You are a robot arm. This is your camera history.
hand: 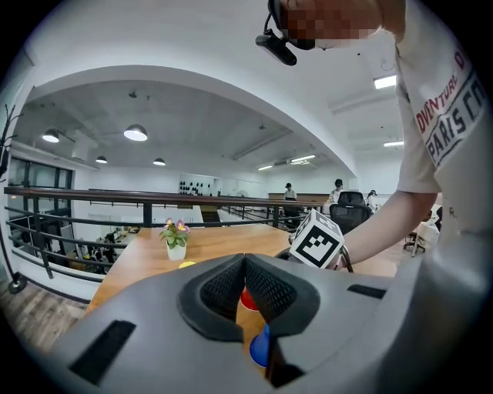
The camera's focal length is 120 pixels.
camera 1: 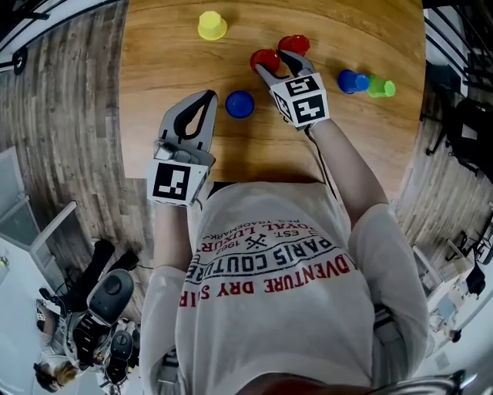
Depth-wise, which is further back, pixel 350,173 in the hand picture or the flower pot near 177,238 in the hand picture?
Pixel 350,173 in the hand picture
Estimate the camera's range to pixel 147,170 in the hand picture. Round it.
425 cm
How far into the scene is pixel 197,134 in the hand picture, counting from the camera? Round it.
386 cm
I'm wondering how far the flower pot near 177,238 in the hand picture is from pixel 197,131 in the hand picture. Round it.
435 cm
